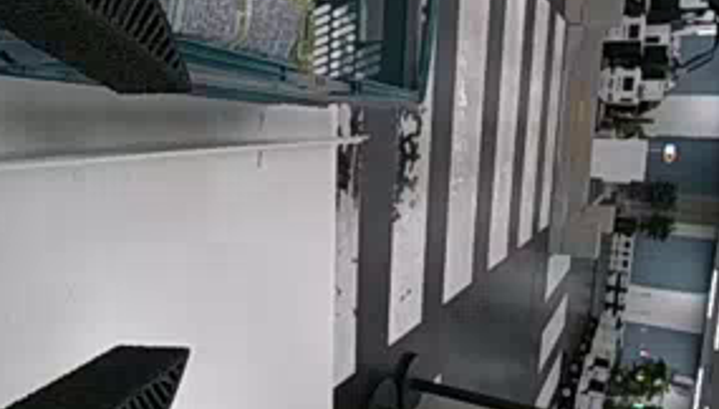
The spot at (119,236) is how far from the camera?
Answer:
1.3 ft
Determine whether the spot at (16,284) is positioned at a distance of less than 2 ft from the camera.
Answer:
yes
How far does the camera sit from the spot at (99,258)?
Answer:
1.3 ft
So how far away from us is the spot at (510,34) in this picture?
Answer:
13.0 ft
Tell me whether the spot at (652,372) is closer to the camera than the spot at (679,231).
Answer:
yes
